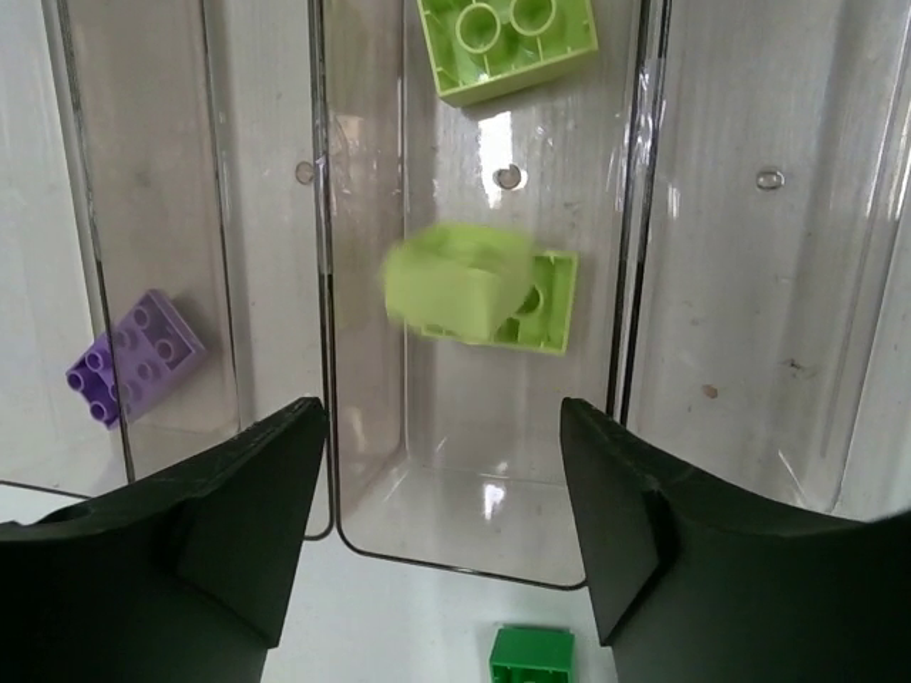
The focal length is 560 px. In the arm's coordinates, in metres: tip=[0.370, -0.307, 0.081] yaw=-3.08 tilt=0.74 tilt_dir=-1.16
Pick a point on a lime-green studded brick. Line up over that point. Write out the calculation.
Lime-green studded brick: pixel (491, 49)
Where the gripper would land: (494, 361)
Error right in the image ≈ 0.006 m
Error up in the image ≈ 0.099 m
Image right, in the arm's axes = (cos(yaw), sin(yaw)) = (cos(-3.08), sin(-3.08)) = (-0.998, -0.062)
Image up, in the arm's axes = (-sin(yaw), cos(yaw)) = (0.062, -0.998)
Move = error right × image right + error up × image up = 0.006 × (-0.998, -0.062) + 0.099 × (0.062, -0.998) = (0.000, -0.099) m
Target = tip + move = (0.370, -0.307) + (0.000, -0.099) = (0.370, -0.406) m
Distance to move = √(0.000² + (-0.099)²) = 0.099 m
Lined up before the move (within 0.02 m)? 0.099 ≥ 0.02, so no
